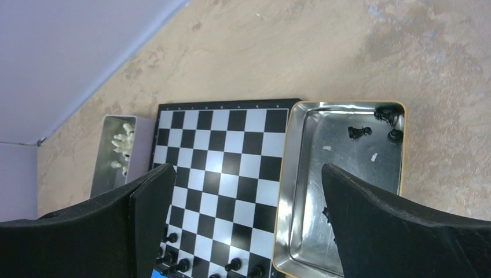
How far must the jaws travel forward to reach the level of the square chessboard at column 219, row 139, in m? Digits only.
0.161
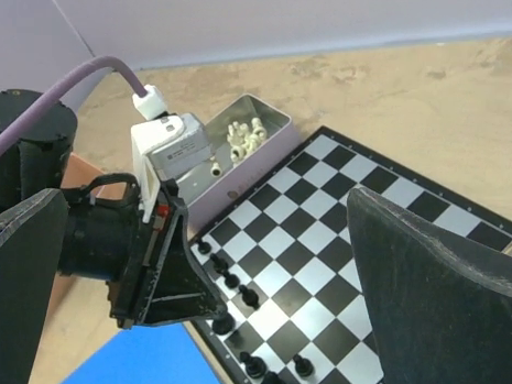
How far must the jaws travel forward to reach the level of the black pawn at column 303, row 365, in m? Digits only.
0.029
